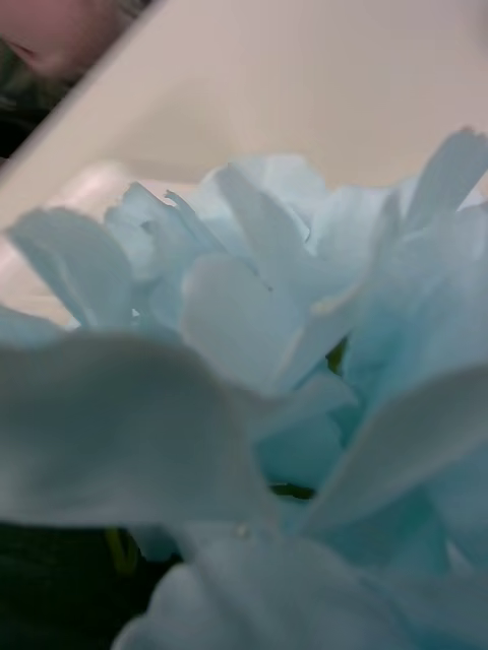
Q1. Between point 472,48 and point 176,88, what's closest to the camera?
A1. Point 472,48.

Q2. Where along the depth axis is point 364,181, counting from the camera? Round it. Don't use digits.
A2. Twenty-eight centimetres.

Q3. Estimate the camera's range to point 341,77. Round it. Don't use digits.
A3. Twenty-eight centimetres.

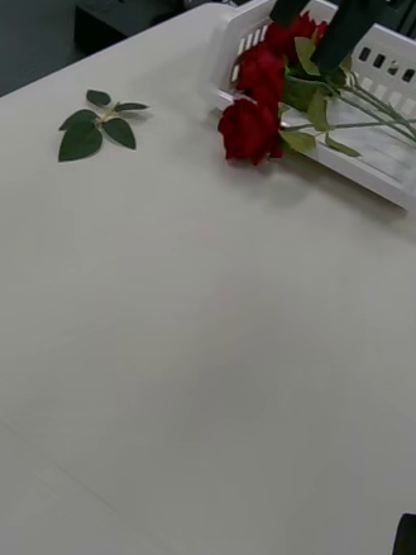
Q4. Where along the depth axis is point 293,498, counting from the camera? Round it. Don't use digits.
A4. Thirty-eight centimetres.

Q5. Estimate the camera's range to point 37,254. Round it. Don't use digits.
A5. Forty-seven centimetres.

